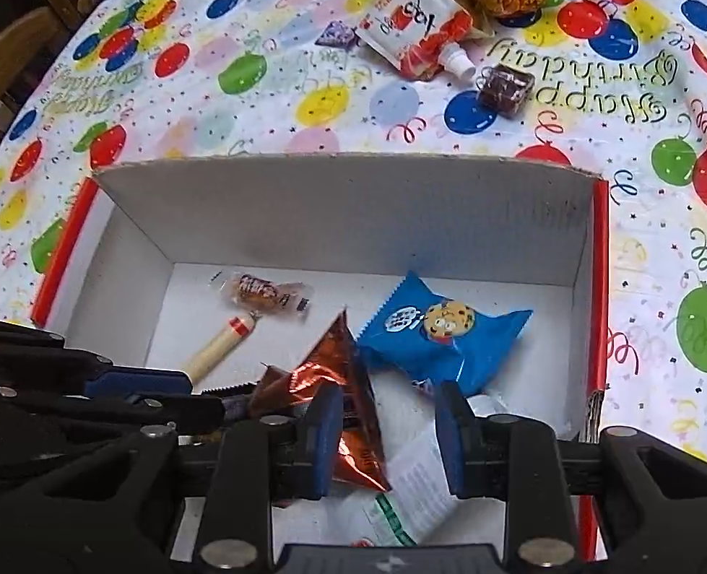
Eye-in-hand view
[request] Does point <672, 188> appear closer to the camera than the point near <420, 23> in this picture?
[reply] Yes
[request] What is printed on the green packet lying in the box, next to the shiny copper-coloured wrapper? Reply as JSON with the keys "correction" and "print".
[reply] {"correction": "the packet is blue, not green", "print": "a cookie with a cartoon face"}
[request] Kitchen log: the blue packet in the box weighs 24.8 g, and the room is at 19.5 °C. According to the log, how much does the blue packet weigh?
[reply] 24.8 g
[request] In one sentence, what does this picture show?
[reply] A black gripper reaches over an open box holding several wrapped snacks and other small items, on a table with a balloon-patterned birthday tablecloth.
